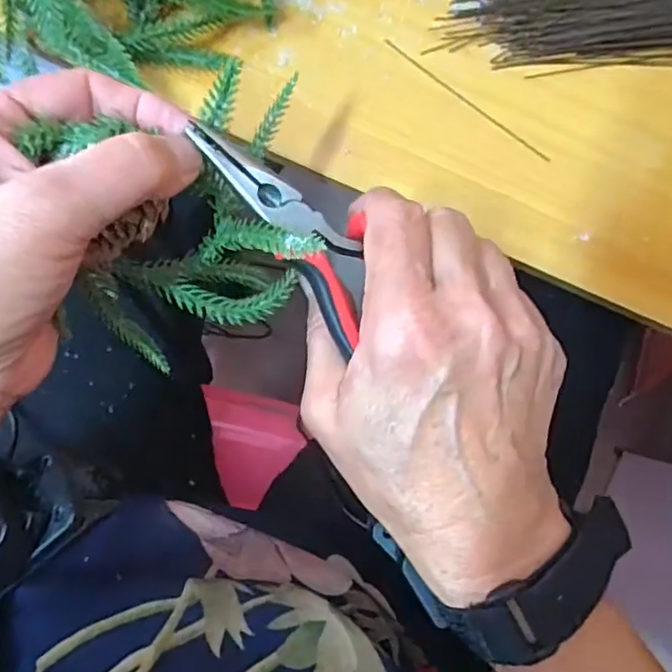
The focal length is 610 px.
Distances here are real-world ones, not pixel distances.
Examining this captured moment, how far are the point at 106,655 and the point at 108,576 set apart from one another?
53mm

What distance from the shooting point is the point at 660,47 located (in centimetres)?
31.0

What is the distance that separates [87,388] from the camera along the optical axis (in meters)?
0.381

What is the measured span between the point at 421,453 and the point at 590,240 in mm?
172

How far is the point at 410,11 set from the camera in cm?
30.0

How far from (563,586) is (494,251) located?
4.54 inches

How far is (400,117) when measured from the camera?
0.301 meters

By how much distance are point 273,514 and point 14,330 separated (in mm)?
322

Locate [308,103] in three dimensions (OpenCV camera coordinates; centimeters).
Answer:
(-1.3, -11.4, 30.0)

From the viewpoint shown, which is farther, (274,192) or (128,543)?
(128,543)

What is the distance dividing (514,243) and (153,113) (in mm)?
182

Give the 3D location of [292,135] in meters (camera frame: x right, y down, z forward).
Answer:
(-0.021, -0.098, 0.299)

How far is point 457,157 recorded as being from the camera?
301 millimetres

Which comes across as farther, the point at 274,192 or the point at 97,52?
the point at 97,52

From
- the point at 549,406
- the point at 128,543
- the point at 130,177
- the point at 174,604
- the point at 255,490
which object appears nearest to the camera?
the point at 130,177

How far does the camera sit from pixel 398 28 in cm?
30.0

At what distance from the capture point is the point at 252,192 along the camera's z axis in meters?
0.207

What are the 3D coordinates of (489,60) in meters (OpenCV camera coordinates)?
(0.076, -0.137, 0.304)

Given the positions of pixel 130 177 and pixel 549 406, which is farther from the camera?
pixel 549 406

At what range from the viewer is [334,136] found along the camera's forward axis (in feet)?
0.985

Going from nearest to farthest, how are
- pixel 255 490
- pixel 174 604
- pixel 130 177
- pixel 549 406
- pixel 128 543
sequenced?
1. pixel 130 177
2. pixel 549 406
3. pixel 174 604
4. pixel 128 543
5. pixel 255 490

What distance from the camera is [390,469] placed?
7.81 inches

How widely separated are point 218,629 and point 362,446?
107 mm
